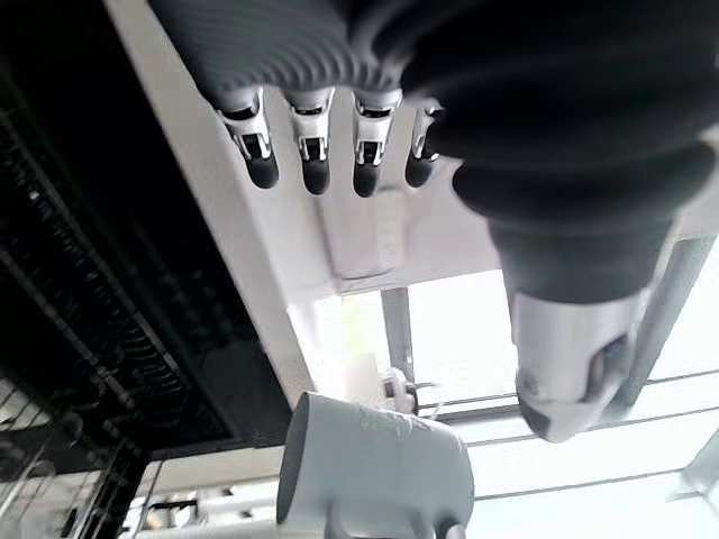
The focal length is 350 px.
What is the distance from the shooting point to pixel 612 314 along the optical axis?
66mm

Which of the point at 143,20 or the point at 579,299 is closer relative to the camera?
the point at 579,299

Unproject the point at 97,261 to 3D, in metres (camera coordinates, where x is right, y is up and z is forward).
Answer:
(-0.251, 0.025, 0.327)

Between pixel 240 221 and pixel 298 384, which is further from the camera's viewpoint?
pixel 298 384

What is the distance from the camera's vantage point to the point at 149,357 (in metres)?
0.395

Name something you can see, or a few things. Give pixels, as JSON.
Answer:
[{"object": "mug", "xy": [376, 465]}]

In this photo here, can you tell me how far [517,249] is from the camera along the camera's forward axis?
63 mm

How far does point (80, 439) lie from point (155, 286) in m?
0.283

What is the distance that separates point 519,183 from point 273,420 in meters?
0.467

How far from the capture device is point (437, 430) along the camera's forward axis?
23.8 centimetres

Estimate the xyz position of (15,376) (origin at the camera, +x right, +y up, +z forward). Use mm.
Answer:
(-403, -103, 397)

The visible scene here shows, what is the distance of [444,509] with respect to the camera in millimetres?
213

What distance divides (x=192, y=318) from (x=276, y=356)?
0.330 ft

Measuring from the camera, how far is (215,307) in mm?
351

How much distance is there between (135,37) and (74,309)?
28.2cm

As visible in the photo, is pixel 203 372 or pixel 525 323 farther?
pixel 203 372

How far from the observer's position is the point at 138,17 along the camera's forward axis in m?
0.198

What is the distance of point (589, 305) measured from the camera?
65 millimetres
